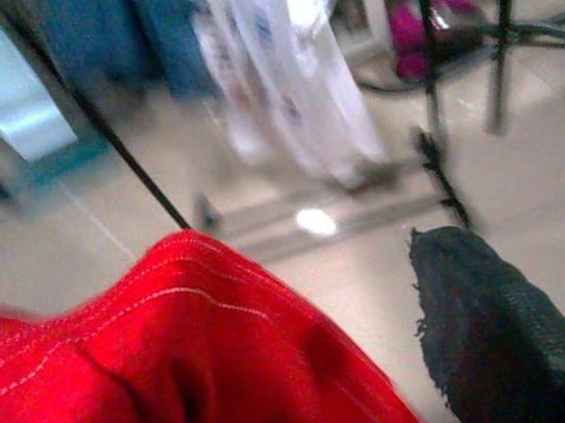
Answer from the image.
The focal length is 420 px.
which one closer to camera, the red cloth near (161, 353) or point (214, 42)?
the red cloth near (161, 353)

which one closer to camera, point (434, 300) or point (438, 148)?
point (434, 300)

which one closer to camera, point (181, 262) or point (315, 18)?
point (181, 262)

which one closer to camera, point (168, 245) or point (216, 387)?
point (216, 387)

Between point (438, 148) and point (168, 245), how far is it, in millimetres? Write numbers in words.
one thousand thirty-nine millimetres

